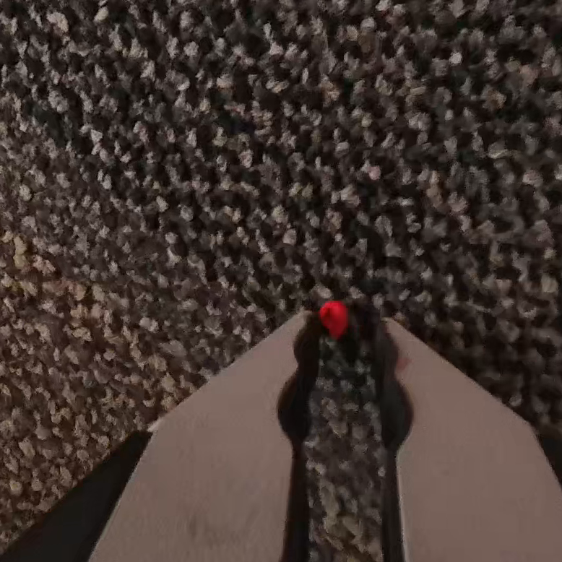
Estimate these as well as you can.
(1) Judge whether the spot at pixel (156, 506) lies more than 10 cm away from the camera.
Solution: Nope.
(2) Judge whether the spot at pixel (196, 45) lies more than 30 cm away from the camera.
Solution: Nope.
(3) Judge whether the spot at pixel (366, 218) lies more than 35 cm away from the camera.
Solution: Nope.
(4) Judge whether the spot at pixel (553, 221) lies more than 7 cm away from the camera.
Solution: Yep.
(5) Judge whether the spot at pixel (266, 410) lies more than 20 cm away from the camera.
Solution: Nope.
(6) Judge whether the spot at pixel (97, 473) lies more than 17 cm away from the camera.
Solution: Nope.
